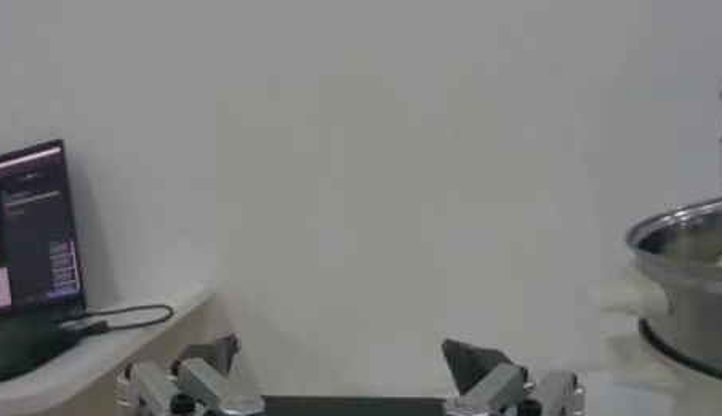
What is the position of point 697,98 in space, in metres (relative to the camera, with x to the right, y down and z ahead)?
(0.398, -0.130, 0.655)

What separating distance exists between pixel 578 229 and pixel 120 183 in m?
0.643

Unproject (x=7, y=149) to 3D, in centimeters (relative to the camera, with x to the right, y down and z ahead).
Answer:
(-56.1, -9.3, 79.1)

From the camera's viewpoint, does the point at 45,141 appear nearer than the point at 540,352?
No

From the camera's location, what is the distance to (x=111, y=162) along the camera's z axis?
0.766m

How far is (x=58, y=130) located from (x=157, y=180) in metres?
0.183

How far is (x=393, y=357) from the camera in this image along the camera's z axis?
727 millimetres

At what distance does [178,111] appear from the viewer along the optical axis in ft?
2.450

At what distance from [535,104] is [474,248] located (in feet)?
0.646

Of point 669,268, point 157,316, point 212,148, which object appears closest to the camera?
point 669,268

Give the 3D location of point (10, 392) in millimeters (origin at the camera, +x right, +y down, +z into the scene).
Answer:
(-312, 164, 439)

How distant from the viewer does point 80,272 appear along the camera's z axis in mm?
736

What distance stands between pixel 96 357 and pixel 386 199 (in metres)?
0.398

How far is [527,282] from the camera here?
27.43 inches

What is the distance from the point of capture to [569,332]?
69.4 cm

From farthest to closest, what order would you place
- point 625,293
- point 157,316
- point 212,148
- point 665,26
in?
point 212,148 > point 665,26 > point 157,316 > point 625,293

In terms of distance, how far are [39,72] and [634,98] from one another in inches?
32.94

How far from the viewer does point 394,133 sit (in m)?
0.707

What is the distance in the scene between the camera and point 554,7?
0.669m

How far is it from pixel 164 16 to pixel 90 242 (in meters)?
0.356

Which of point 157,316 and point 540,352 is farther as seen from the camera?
point 540,352

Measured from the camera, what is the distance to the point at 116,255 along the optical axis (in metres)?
0.774

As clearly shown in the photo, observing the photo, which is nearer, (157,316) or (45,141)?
(157,316)
